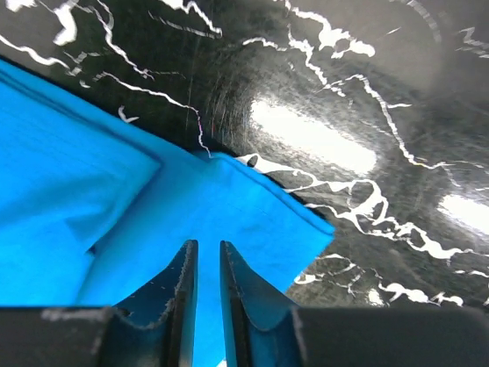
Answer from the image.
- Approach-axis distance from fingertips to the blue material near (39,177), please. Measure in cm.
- About 4.5 cm.
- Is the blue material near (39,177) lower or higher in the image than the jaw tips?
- Higher.
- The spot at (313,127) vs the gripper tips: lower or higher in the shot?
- Higher.
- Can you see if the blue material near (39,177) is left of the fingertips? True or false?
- True.
